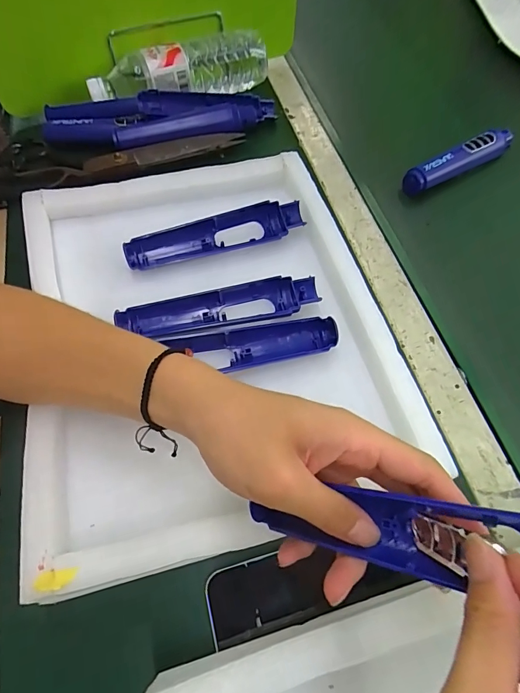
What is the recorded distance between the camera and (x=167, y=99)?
484 millimetres

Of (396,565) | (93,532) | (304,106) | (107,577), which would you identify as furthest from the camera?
(304,106)

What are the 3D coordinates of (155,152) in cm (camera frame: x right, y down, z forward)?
(-12.3, -22.9, 47.0)

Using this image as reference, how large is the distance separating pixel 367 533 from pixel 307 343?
16.7cm

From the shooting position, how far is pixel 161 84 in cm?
49.3

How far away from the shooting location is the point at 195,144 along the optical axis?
48.2 centimetres

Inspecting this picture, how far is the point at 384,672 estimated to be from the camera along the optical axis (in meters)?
0.229

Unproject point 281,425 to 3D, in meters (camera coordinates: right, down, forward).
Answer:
(0.011, 0.040, 0.204)

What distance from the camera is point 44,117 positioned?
19.91 inches

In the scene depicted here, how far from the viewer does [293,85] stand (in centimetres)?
56.1

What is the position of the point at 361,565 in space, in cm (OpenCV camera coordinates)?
(5.3, 11.4, 20.8)

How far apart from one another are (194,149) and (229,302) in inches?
9.35

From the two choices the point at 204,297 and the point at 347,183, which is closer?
the point at 204,297

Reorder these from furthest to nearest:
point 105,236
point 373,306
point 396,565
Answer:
point 105,236
point 373,306
point 396,565

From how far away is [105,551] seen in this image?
0.810ft

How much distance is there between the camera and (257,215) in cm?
39.7

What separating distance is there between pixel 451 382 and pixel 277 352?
0.161 meters

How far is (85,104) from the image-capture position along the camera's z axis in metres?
0.481

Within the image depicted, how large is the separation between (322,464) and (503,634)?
9.3 centimetres

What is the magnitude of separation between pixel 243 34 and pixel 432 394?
519 millimetres

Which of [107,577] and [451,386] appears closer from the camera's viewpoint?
[107,577]

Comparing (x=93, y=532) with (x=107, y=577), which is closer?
(x=107, y=577)

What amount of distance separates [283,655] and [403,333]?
27.2 cm
